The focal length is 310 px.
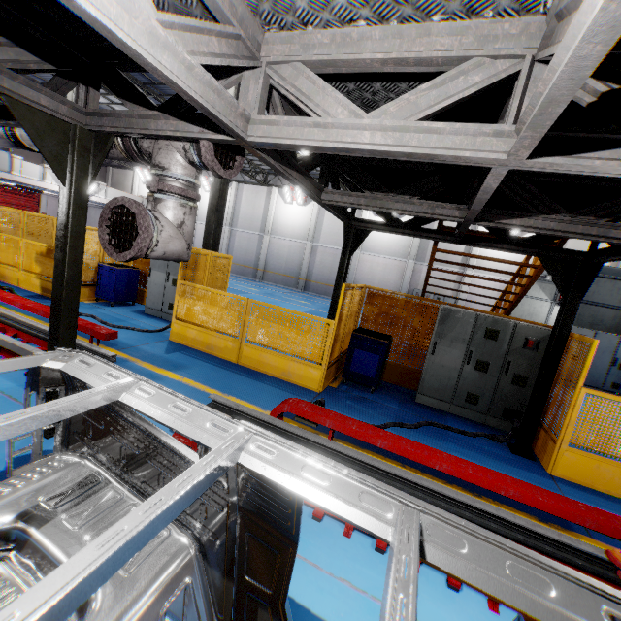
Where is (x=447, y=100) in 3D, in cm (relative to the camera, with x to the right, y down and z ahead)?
(90, -138, 204)

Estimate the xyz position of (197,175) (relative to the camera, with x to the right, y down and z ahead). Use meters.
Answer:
(-1.18, -1.42, 3.25)

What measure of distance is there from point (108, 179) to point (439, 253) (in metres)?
33.7

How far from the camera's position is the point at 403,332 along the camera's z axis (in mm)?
7602

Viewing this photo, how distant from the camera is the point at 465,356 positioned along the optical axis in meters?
6.47

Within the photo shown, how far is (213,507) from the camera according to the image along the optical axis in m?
1.55

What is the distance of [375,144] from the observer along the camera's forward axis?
2.22m

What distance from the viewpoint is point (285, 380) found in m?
6.55

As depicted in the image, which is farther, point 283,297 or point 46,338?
point 283,297

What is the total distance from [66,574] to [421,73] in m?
3.41

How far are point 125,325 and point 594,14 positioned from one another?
29.9 feet

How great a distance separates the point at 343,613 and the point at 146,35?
13.1ft

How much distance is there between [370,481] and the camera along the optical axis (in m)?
1.03

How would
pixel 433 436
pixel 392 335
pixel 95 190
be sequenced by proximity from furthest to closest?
pixel 95 190 → pixel 392 335 → pixel 433 436

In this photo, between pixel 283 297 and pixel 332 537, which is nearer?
pixel 332 537

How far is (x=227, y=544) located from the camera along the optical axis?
153 centimetres

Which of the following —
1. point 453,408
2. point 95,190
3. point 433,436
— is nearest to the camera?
point 433,436

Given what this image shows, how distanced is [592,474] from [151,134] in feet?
24.5

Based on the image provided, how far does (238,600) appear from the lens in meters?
1.53

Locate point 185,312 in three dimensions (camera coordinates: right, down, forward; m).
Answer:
(-2.97, 0.06, 7.40)

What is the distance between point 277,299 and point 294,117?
16.2 meters

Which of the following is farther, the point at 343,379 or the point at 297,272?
the point at 297,272

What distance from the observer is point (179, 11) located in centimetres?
239
